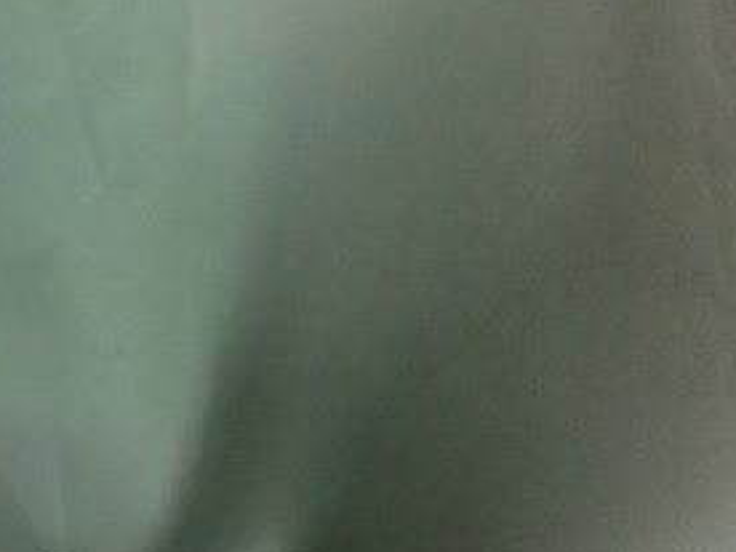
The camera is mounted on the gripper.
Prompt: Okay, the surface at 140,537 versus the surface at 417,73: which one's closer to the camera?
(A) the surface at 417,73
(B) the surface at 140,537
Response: A

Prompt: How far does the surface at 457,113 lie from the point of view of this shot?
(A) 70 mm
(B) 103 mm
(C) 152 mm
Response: B

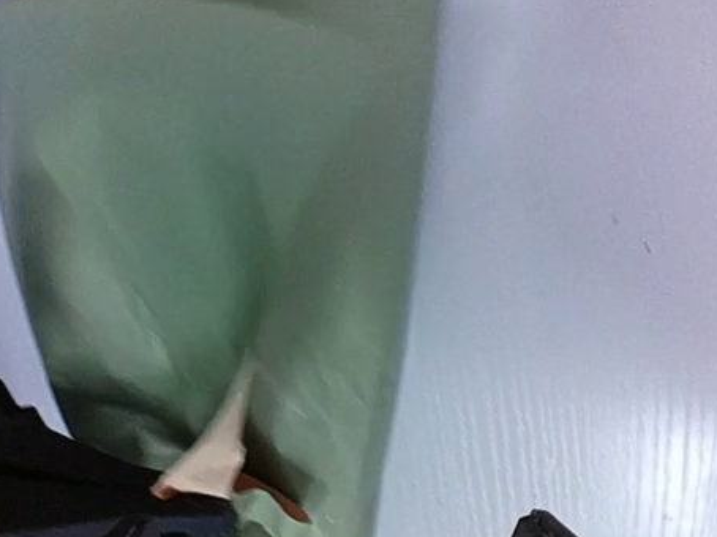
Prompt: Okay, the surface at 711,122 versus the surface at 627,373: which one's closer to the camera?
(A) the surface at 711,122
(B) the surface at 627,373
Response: A

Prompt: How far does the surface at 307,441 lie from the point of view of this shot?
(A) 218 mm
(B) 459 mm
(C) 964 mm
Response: A

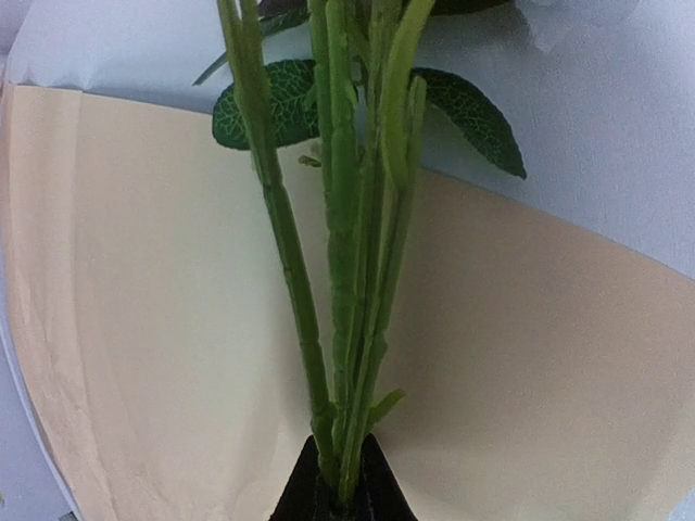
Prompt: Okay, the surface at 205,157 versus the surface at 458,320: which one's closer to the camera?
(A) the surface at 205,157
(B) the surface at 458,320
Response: B

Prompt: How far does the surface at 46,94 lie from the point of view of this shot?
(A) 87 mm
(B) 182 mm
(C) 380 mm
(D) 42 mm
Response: B

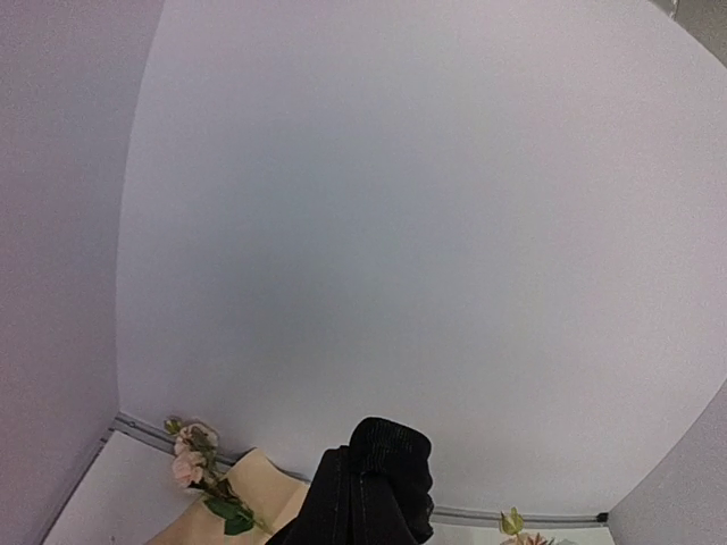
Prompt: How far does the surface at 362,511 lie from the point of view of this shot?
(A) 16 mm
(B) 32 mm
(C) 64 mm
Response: C

